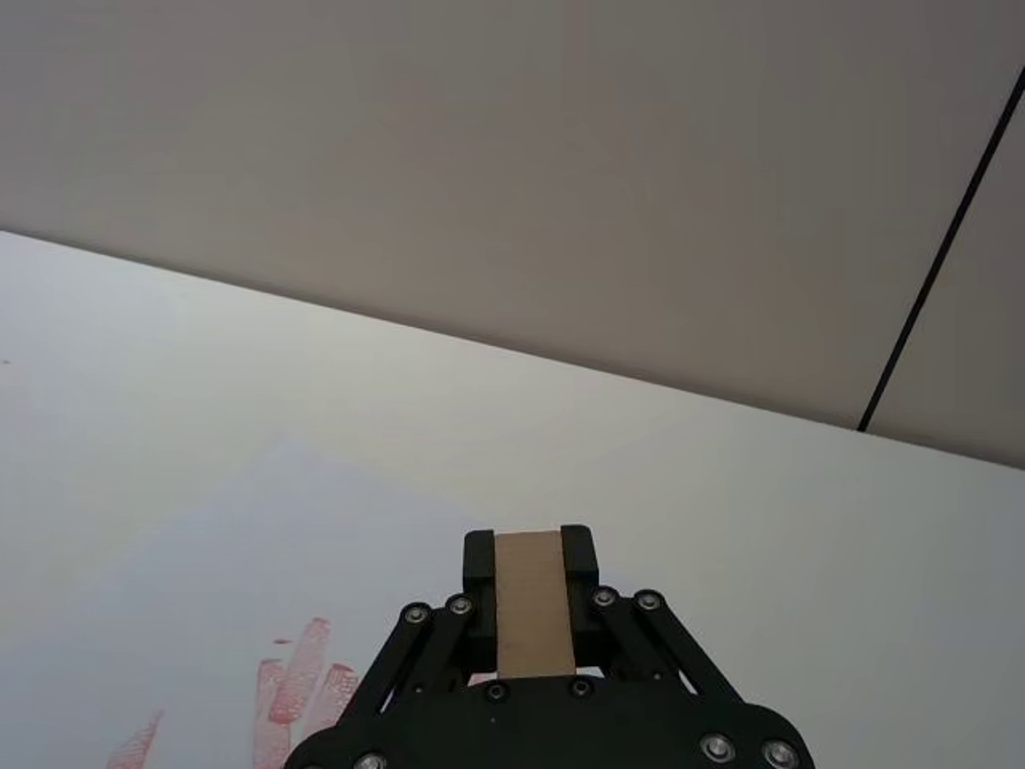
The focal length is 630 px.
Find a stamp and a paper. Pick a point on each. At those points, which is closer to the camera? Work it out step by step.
Stamp: pixel (532, 619), depth: about 14.4 cm
Paper: pixel (241, 543), depth: about 28.6 cm
Depths: 14.4 < 28.6
Closer: stamp
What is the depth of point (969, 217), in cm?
30.2
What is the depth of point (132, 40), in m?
0.404
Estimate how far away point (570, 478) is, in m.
0.327
